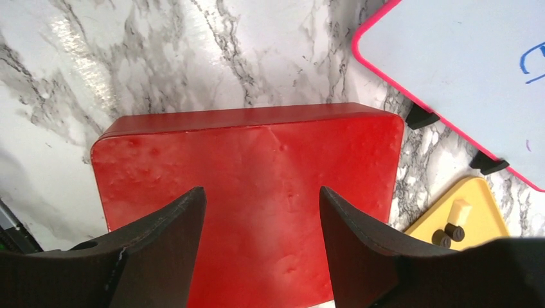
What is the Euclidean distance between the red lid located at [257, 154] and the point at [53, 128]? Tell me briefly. It comes to 0.168 meters.
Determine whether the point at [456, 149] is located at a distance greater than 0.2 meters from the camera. yep
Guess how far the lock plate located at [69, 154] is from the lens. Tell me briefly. I can't see the lock plate here.
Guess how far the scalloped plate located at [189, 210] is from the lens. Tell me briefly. I can't tell, because I don't see any scalloped plate.
